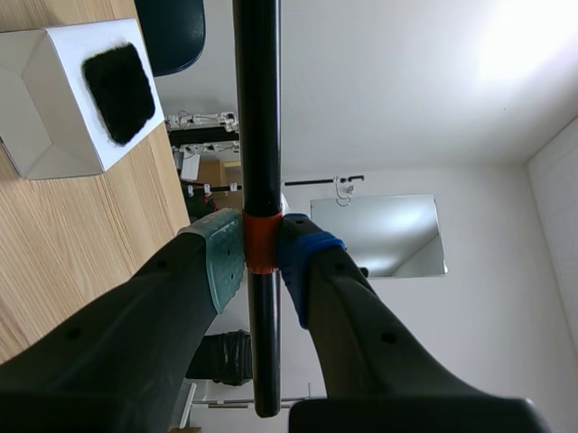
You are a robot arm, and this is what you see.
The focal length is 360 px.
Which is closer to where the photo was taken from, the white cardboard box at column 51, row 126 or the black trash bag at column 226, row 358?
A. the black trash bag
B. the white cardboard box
B.

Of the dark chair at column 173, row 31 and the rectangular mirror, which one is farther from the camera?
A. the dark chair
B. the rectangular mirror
B.

